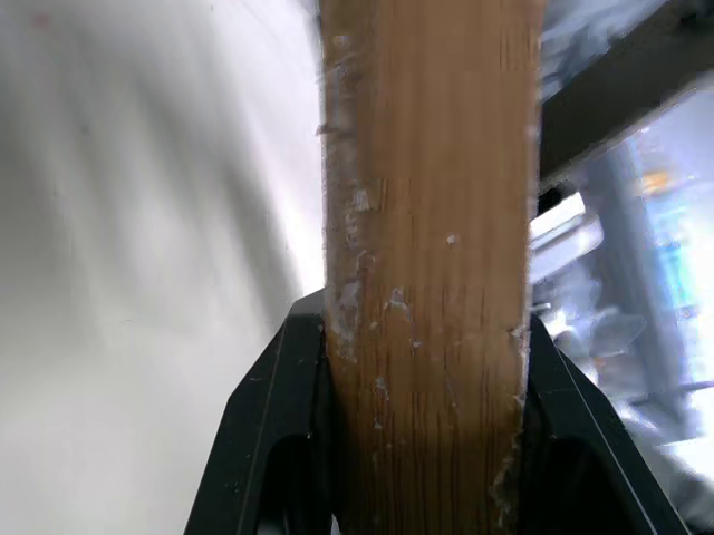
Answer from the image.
Relative to the camera, point 335,428 sits at a depth of 68 millimetres.
A straight line from point 166,348 to point 364,301 would be 155 millimetres long.
A straight line from point 335,428 to point 189,263 would be 178 millimetres long.
